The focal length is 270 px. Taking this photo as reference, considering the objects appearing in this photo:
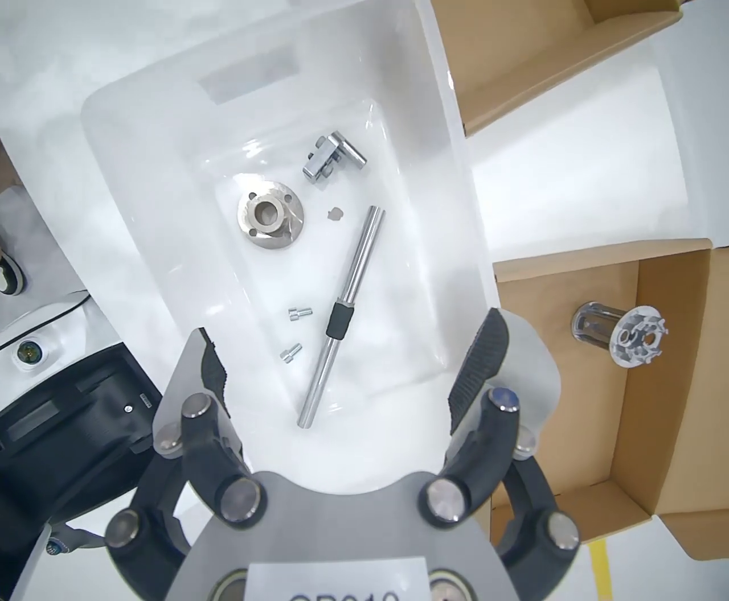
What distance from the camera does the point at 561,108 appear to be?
24.1 centimetres

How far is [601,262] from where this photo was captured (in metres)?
0.218

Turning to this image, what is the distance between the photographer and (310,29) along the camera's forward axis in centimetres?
14.5

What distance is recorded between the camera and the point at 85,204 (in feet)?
0.767

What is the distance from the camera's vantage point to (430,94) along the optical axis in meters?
0.153

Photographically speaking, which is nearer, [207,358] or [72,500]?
[207,358]

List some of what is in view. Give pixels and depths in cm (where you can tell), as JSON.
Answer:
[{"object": "clamp block", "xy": [330, 160], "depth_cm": 23.3}, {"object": "finned metal hub", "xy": [623, 335], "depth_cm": 23.6}, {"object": "round flange", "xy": [270, 218], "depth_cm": 23.6}, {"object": "clear plastic bin", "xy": [131, 149]}, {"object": "black sleeve", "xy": [342, 316], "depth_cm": 26.0}]

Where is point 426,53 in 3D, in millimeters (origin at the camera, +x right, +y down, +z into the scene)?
(41, -136, 140)

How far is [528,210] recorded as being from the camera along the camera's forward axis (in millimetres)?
260

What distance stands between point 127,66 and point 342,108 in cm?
18.7

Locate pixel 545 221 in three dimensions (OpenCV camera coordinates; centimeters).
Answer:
(19.4, -7.9, 26.3)

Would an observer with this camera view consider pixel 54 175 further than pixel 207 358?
Yes

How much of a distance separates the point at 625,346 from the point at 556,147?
0.200 m

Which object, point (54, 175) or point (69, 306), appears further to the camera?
point (69, 306)

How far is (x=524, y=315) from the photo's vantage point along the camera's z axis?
0.277m

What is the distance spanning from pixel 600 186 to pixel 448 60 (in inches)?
7.78

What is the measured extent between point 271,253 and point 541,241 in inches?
10.59

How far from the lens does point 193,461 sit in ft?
0.221
